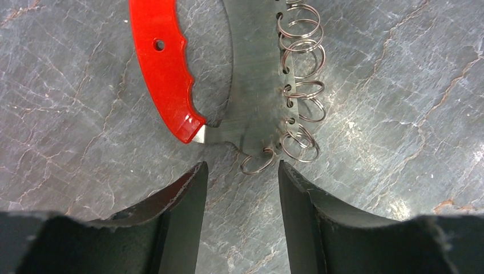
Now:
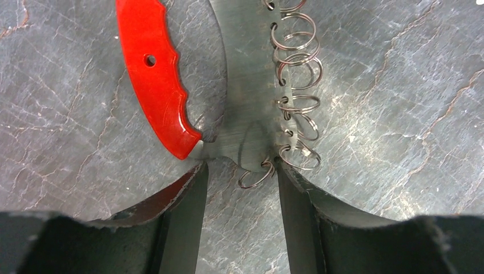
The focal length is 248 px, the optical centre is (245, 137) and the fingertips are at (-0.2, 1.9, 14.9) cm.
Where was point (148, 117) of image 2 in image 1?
[154, 100]
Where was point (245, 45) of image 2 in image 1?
[251, 34]
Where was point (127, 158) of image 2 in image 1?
[132, 140]
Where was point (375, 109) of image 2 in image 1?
[373, 96]
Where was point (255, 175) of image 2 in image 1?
[256, 161]
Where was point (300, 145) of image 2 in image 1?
[302, 131]
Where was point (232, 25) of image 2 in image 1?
[239, 13]
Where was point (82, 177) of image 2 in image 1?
[87, 159]
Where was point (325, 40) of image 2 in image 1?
[327, 28]
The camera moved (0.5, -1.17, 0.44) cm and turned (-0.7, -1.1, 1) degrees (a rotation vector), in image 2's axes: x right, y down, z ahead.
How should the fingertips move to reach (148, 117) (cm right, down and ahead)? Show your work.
In image 1: (154, 100)
Lens distortion: small
With the camera's turn undone = (154, 100) rotated by (0.7, 1.1, -1) degrees = (159, 99)
Shift in y = 99 - 117 = -18 px
Pixels from centre = 99 - 137 = -38 px
Depth = (focal length * move down - pixels from centre * move ahead) / shift = (248 * (-1.17) - (-38) * 0.44) / (-18) = (-290.16 - (-16.72)) / (-18) = -273.44 / (-18) = 15.2 cm
Right of the camera = (x - centre x) * depth / focal length = (148 - 245) * 15.2 / 248 = -5.9 cm
Down from the camera = (y - centre y) * depth / focal length = (117 - 137) * 15.2 / 248 = -1.2 cm
From the fingertips = (right, down, depth) - fingertips = (-5.9, -1.2, 15.2) - (-0.2, 1.9, 14.9) = (-5.7, -3.1, 0.3) cm
Between the fingers? no
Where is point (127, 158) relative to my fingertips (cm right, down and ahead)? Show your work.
In image 1: (132, 140)
Lens distortion: small
With the camera's turn undone = (132, 140) rotated by (0.7, 1.1, -1) degrees = (138, 139)
Shift in y = 139 - 158 = -19 px
Pixels from centre = 139 - 137 = 2 px
Depth = (focal length * move down - pixels from centre * move ahead) / shift = (248 * (-1.17) - 2 * 0.44) / (-19) = (-290.16 - 0.88) / (-19) = -291.04 / (-19) = 15.3 cm
Right of the camera = (x - centre x) * depth / focal length = (127 - 245) * 15.3 / 248 = -7.3 cm
Down from the camera = (y - centre y) * depth / focal length = (158 - 137) * 15.3 / 248 = 1.3 cm
From the fingertips = (right, down, depth) - fingertips = (-7.3, 1.3, 15.3) - (-0.2, 1.9, 14.9) = (-7.1, -0.6, 0.4) cm
Between the fingers? no
